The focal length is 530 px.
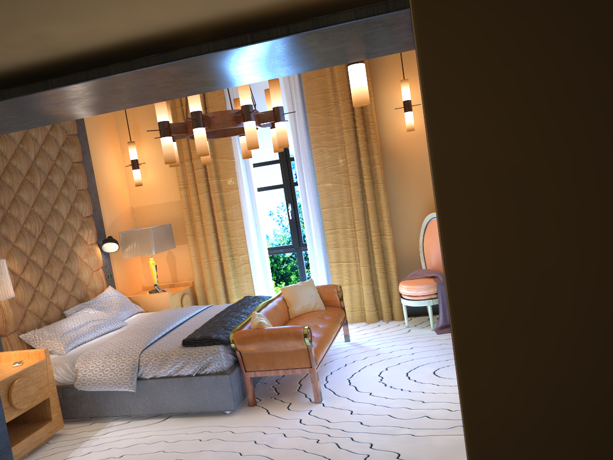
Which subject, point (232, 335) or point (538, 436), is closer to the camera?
point (538, 436)

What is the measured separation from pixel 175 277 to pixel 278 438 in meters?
3.59

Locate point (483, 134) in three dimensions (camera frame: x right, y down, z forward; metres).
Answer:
(0.38, -0.23, 1.13)

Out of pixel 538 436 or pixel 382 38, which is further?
pixel 382 38

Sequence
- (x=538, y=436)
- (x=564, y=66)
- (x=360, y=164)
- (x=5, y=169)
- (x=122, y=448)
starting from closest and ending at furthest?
(x=564, y=66)
(x=538, y=436)
(x=122, y=448)
(x=5, y=169)
(x=360, y=164)

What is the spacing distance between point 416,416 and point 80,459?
91.1 inches

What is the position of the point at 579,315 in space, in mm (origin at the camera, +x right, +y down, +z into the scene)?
(580, 159, 1130)

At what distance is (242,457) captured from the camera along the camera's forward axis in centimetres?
332

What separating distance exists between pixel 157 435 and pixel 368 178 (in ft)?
10.9

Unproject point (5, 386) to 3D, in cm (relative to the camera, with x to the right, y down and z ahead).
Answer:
(-207, 99, 364)

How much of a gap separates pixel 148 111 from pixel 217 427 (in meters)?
4.13

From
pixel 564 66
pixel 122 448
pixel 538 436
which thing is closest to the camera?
pixel 564 66

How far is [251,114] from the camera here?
3.85 m

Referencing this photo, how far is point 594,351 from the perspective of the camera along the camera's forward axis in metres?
1.13

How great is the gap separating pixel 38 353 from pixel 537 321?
3.91 metres

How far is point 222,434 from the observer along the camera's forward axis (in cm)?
370

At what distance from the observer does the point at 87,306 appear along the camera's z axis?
5340 millimetres

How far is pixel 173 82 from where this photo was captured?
2145 millimetres

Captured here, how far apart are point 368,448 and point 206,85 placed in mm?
2273

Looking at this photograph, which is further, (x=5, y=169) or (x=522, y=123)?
(x=5, y=169)

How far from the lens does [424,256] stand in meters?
5.80

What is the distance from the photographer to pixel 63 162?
540 cm

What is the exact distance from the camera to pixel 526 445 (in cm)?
119
